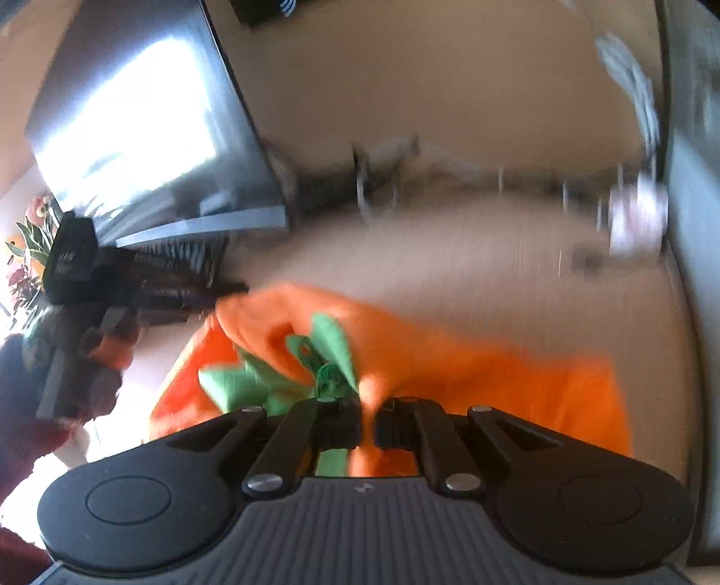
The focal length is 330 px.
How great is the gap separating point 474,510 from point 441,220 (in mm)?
359

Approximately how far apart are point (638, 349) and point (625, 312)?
0.125ft

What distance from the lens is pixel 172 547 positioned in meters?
0.034

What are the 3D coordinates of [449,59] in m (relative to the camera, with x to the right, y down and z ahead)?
(0.105, -0.279, 0.297)

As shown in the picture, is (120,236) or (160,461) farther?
(120,236)

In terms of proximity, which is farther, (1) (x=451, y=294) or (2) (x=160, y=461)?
(1) (x=451, y=294)

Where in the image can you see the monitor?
(148,121)

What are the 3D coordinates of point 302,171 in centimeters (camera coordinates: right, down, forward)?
(-8.8, -20.2, 48.3)

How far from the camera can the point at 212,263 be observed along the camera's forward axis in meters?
0.458

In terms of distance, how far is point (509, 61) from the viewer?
270mm

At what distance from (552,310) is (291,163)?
0.420 meters

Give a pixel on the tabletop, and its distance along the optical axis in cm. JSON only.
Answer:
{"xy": [449, 252], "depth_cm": 33.6}

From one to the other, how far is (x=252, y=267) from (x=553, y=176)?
0.424 metres

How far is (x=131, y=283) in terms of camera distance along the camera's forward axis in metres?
0.199

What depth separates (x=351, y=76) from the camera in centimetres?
35.1

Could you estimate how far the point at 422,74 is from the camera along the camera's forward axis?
12.72 inches

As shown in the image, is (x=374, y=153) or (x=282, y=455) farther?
(x=374, y=153)

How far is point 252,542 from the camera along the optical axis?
0.040 m

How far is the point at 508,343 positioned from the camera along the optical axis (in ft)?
0.817
